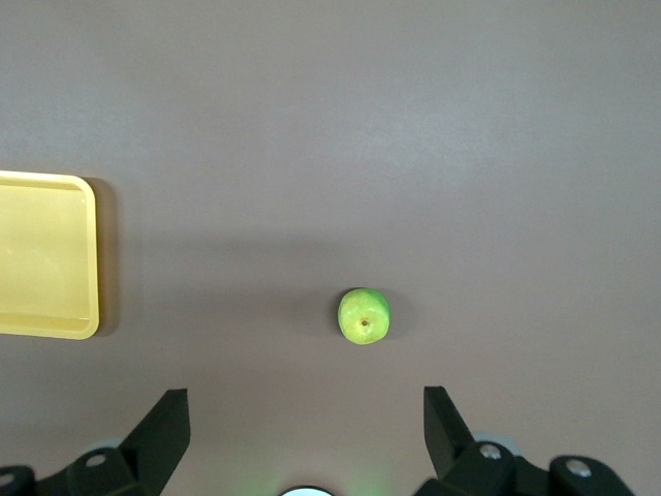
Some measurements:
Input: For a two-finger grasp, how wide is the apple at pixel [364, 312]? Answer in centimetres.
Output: 7.3
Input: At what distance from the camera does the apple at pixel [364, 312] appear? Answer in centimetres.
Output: 57.6
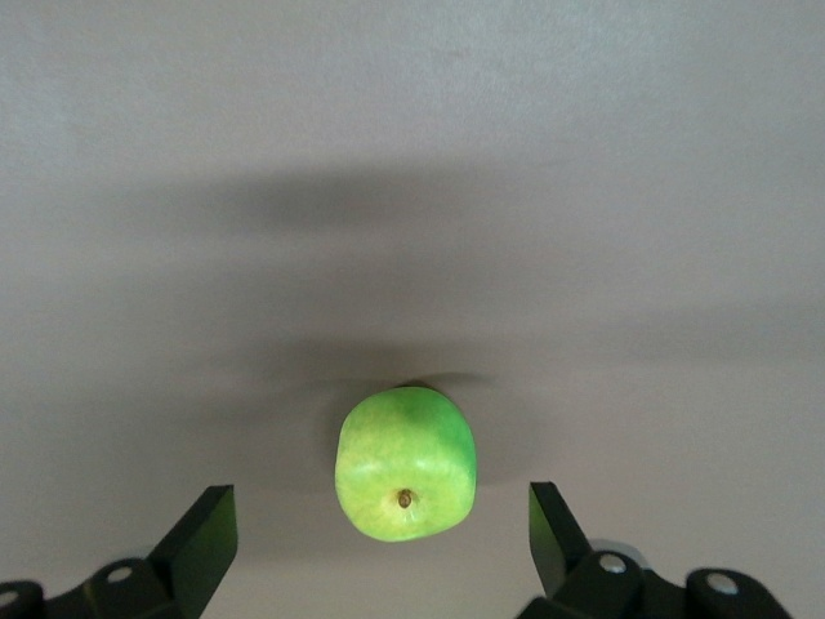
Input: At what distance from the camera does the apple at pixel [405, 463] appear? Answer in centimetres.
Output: 24.5
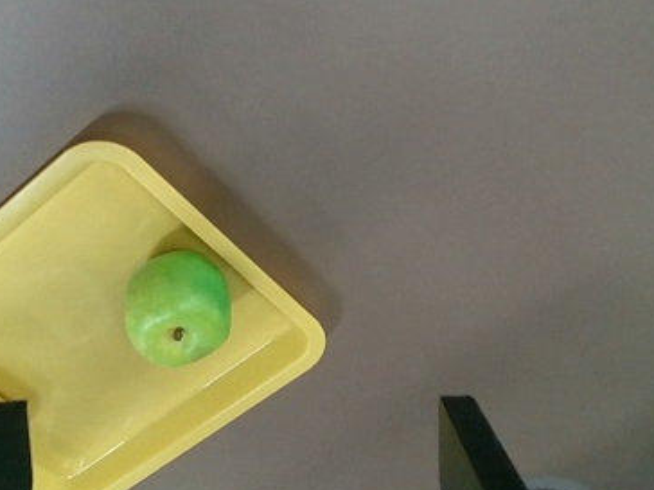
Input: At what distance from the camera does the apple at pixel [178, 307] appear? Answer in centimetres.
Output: 48.1
